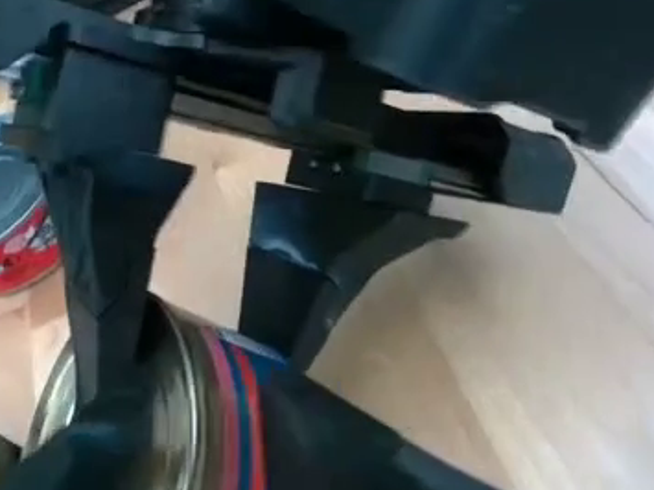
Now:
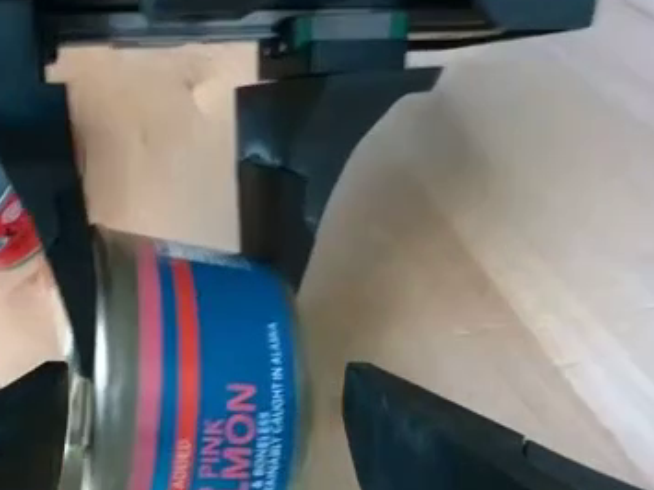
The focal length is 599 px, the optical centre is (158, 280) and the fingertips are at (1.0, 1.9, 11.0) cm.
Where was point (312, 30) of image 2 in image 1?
[368, 162]
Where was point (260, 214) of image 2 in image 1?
[285, 307]
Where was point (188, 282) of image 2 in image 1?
[250, 372]
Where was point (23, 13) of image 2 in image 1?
[156, 87]
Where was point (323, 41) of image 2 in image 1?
[377, 175]
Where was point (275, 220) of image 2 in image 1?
[302, 317]
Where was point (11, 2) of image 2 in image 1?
[149, 74]
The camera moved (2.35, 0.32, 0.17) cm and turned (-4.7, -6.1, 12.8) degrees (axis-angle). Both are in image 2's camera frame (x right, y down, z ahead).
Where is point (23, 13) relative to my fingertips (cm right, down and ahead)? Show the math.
Same point in image 1: (156, 87)
Lens distortion: small
Corrected for the turn = (156, 87) rotated by (4.7, 6.1, -12.8) degrees = (171, 29)
Disparity in x = 171 − 23 = 148 px
Pixels from centre = 171 − 158 = 13 px
Depth = (focal length × move right − pixels from centre × move ahead) ÷ disparity = (599 × 2.35 − 13 × 0.17) ÷ 148 = (1407.65 − 2.21) ÷ 148 = 1405.44 ÷ 148 = 9.5 cm
Right of the camera = (x − centre x) × depth ÷ focal length = (23 − 158) × 9.5 ÷ 599 = -2.1 cm
Down from the camera = (y − centre y) × depth ÷ focal length = (13 − 280) × 9.5 ÷ 599 = -4.2 cm
Offset = (right, down, depth) − fingertips = (-2.1, -4.2, 9.5) − (1.0, 1.9, 11.0) = (-3.1, -6.1, -1.5) cm
Would closing now pinch that exact spot? no
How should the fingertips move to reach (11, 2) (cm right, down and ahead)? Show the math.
Same point in image 1: (149, 74)
Lens distortion: small
Corrected for the turn = (149, 74) rotated by (4.7, 6.1, -12.8) degrees = (161, 18)
Disparity in x = 161 − 11 = 150 px
Pixels from centre = 161 − 158 = 3 px
Depth = (focal length × move right − pixels from centre × move ahead) ÷ disparity = (599 × 2.35 − 3 × 0.17) ÷ 150 = (1407.65 − 0.51) ÷ 150 = 1407.14 ÷ 150 = 9.4 cm
Right of the camera = (x − centre x) × depth ÷ focal length = (11 − 158) × 9.4 ÷ 599 = -2.3 cm
Down from the camera = (y − centre y) × depth ÷ focal length = (2 − 280) × 9.4 ÷ 599 = -4.4 cm
Offset = (right, down, depth) − fingertips = (-2.3, -4.4, 9.4) − (1.0, 1.9, 11.0) = (-3.3, -6.3, -1.6) cm
Would closing now pinch that exact spot? no
